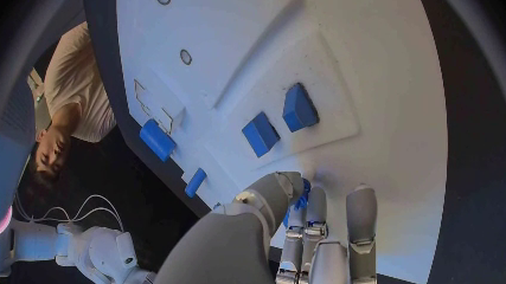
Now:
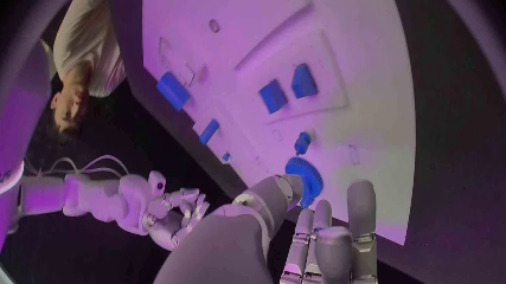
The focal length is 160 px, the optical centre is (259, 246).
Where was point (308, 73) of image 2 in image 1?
[305, 95]
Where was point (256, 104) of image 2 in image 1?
[243, 146]
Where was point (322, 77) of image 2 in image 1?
[324, 98]
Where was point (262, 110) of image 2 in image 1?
[250, 153]
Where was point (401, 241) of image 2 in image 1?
[423, 282]
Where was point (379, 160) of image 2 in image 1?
[400, 198]
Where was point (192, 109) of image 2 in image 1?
[179, 157]
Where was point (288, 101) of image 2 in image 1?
[280, 137]
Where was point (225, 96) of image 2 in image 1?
[209, 141]
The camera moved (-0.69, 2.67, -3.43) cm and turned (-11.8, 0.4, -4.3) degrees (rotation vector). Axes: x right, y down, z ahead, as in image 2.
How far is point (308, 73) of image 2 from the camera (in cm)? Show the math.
Same point in image 1: (305, 95)
Lens distortion: too large to triangulate
Estimated depth: about 9.4 cm
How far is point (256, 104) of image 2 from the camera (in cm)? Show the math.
Same point in image 1: (243, 146)
Lens distortion: too large to triangulate
Estimated depth: about 16.0 cm
